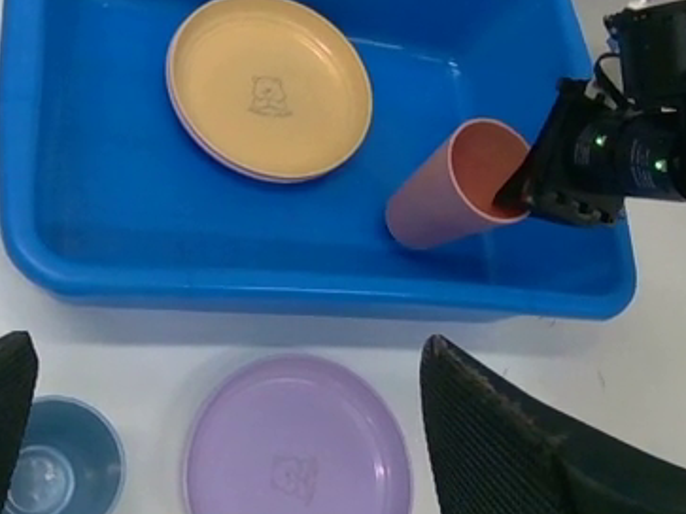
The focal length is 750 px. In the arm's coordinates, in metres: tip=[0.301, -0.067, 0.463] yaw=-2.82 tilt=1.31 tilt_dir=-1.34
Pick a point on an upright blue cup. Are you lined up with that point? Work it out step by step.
Upright blue cup: at (59, 469)
Spot straight below the gripper: (39, 512)
Gap right in the image ~ 0.009 m
Gap up in the image ~ 0.028 m
Image right, in the arm's axes = (cos(yaw), sin(yaw)) = (cos(-2.82), sin(-2.82)) = (-0.949, -0.316)
Image up, in the arm's axes = (-sin(yaw), cos(yaw)) = (0.316, -0.949)
Move = gap right * image right + gap up * image up = 0.009 * (-0.949, -0.316) + 0.028 * (0.316, -0.949) = (0.000, -0.029) m
New position = tip + move = (0.301, -0.067) + (0.000, -0.029) = (0.301, -0.096) m
Length of the move = sqrt(0.000**2 + (-0.029)**2) = 0.029 m
Lined up (within 0.02 m)? 0.029 >= 0.02, so no
